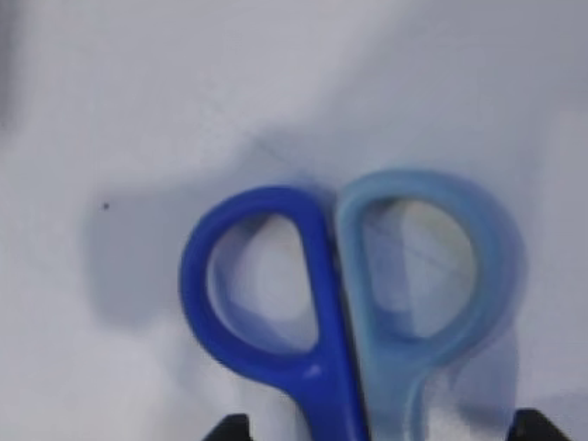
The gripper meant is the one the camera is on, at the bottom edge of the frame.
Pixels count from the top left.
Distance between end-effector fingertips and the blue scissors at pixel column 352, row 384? 0.9 centimetres.
